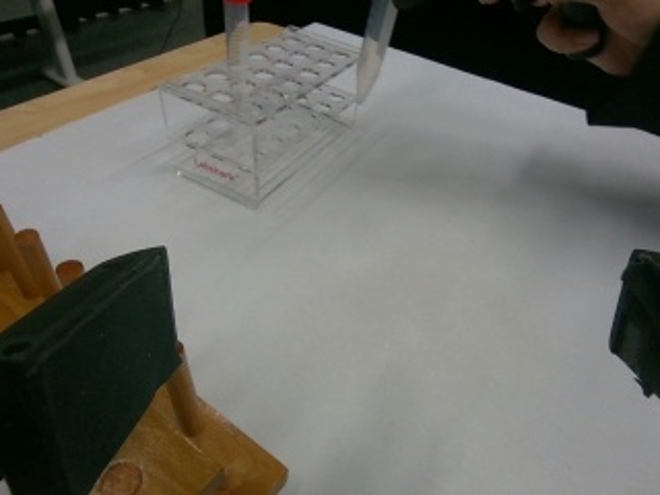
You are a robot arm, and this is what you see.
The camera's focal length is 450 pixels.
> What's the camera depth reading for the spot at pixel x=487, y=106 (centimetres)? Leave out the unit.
48.5
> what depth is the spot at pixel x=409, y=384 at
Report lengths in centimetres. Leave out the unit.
23.9
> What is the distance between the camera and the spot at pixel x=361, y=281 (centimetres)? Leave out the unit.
29.0
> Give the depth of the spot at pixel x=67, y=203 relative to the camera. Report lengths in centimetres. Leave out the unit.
32.1
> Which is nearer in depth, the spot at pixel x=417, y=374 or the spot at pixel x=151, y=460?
spot at pixel x=151, y=460
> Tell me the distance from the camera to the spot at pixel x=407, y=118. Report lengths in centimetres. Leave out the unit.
45.1
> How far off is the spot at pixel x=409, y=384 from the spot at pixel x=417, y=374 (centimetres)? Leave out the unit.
0.8
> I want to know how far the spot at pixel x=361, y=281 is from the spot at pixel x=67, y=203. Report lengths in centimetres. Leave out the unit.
21.4
